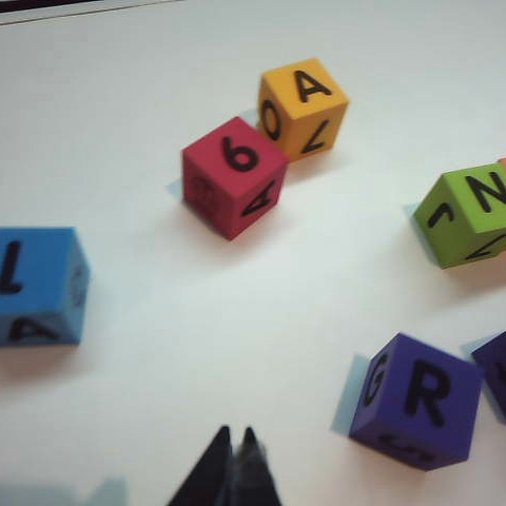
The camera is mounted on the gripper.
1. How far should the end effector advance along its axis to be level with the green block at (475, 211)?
~9.1 inches
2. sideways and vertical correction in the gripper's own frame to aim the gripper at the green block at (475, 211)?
5.4 inches to the right; 2.0 inches down
